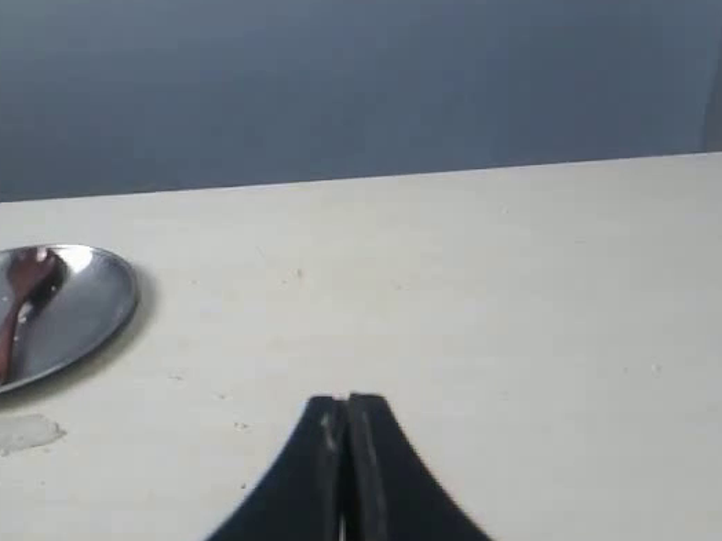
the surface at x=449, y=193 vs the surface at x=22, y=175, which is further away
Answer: The surface at x=22, y=175
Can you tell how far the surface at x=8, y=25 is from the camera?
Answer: 82.4 centimeters
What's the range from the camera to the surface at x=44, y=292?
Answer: 55.2 centimeters
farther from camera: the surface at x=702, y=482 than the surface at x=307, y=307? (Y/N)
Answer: N
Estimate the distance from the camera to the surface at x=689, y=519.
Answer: 34.1 centimeters
